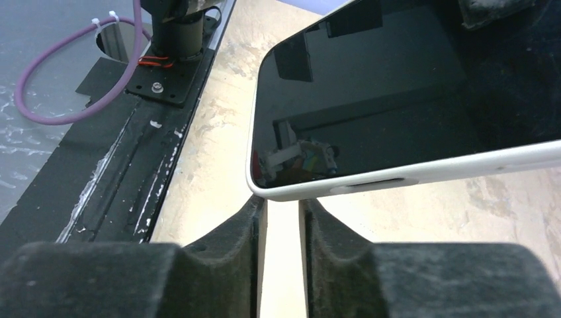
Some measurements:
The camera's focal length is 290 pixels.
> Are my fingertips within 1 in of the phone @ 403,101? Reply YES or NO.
NO
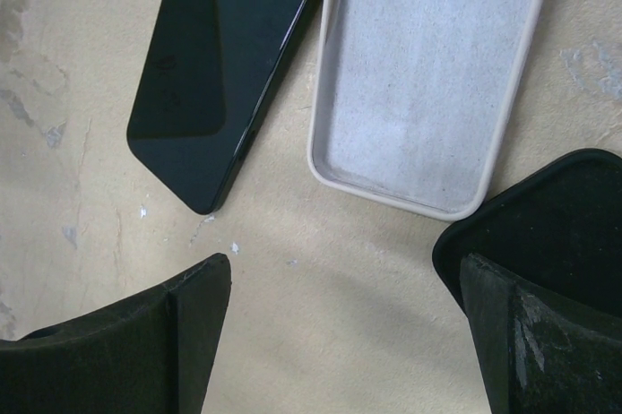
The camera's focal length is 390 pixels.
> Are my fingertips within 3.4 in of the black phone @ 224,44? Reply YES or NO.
NO
